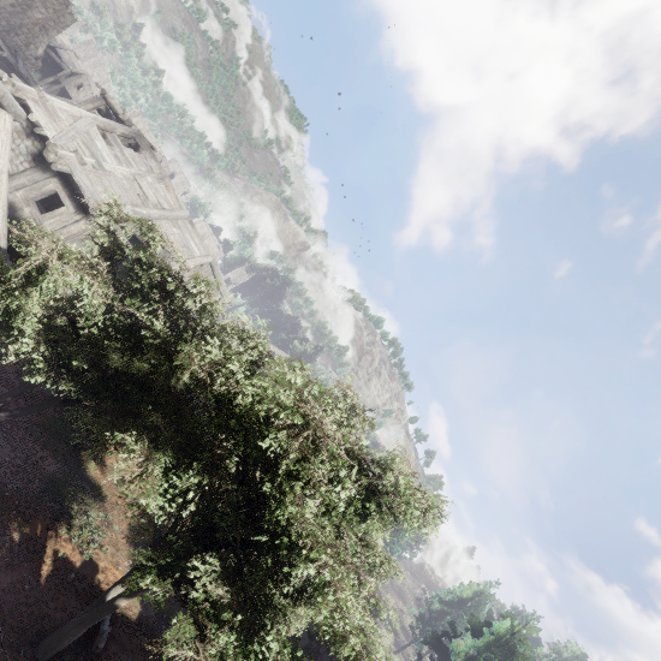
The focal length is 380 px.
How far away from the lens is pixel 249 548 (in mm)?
8630

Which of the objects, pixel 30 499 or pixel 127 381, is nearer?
pixel 127 381

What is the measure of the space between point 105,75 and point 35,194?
8302 centimetres

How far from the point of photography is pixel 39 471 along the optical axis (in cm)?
1143

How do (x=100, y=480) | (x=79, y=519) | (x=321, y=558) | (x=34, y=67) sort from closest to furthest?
(x=321, y=558) → (x=79, y=519) → (x=100, y=480) → (x=34, y=67)

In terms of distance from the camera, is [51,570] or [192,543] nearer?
[192,543]

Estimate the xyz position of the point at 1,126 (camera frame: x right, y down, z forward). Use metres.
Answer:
(-9.47, -5.79, 11.16)

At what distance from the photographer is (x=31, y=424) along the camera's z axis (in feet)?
43.2

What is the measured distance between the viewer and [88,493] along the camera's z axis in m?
12.2

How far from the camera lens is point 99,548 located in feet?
35.7

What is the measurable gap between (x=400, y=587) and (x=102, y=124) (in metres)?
75.7

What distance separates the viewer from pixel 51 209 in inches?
858

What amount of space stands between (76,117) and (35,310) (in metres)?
11.9

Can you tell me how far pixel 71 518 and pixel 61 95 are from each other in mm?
59132

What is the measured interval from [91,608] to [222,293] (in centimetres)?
1515

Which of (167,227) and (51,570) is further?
(167,227)

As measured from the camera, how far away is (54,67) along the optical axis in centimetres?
4852

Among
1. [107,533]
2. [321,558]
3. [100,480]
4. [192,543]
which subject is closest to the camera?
[321,558]

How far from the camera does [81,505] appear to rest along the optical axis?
38.4 ft

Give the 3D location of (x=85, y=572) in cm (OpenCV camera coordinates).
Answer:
(-664, 658, 985)

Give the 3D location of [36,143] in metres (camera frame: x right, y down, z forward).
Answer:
(-10.93, -6.85, 14.40)

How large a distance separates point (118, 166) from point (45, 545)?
1466 cm

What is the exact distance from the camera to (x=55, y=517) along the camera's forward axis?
399 inches
